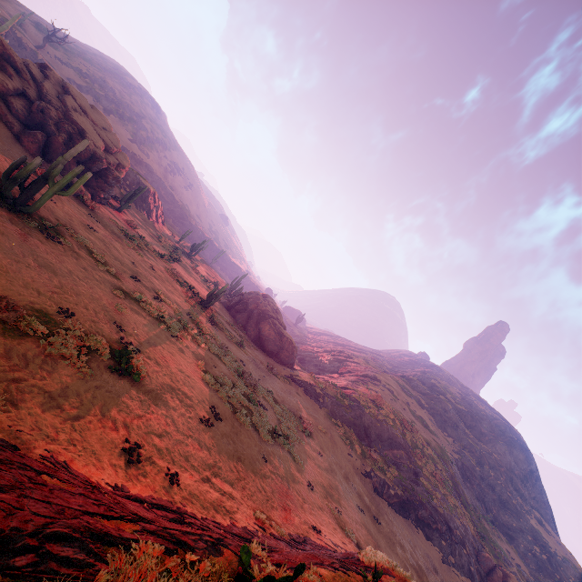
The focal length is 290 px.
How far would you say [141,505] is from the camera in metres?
5.50

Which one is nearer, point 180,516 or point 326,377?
point 180,516

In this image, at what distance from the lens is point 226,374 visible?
1709 cm

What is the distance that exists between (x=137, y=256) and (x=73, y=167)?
25.1 feet

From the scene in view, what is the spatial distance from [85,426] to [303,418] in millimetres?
18180

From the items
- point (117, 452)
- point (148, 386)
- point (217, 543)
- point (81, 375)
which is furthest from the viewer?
point (148, 386)

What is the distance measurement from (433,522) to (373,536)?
547 inches

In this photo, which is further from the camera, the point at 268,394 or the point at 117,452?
the point at 268,394

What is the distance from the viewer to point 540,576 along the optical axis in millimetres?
35781

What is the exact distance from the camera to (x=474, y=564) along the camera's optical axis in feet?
84.0

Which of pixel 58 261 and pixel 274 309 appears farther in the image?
pixel 274 309

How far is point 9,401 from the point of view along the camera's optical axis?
5.47 metres

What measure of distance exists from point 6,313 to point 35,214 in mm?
8405

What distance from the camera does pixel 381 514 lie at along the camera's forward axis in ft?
68.1

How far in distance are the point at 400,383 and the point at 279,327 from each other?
32.2 m

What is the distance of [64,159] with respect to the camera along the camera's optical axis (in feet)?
39.0

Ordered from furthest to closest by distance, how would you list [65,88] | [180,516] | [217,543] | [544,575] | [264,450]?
[544,575] > [65,88] > [264,450] > [180,516] > [217,543]

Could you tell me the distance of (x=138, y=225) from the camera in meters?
31.0

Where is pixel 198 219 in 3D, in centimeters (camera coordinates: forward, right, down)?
(7575, -2403, -1858)

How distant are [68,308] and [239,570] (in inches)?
369

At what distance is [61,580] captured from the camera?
2.12 meters

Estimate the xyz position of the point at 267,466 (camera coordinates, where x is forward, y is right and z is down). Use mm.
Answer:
(12195, -972, 7374)

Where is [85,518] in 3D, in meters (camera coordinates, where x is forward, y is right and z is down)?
(3.08, -2.17, 2.41)
